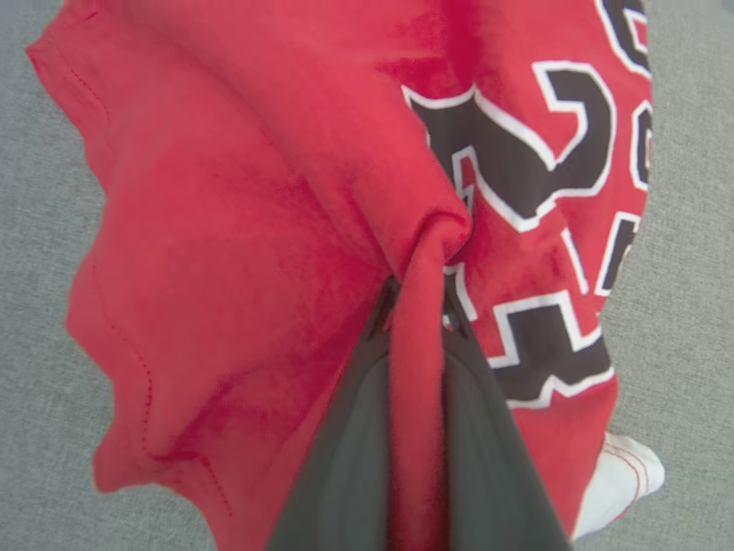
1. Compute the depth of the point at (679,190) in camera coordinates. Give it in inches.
I'd say 7.1 inches.
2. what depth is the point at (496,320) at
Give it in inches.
Close to 3.8 inches.
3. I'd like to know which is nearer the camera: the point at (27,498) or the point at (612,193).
The point at (612,193), I think.
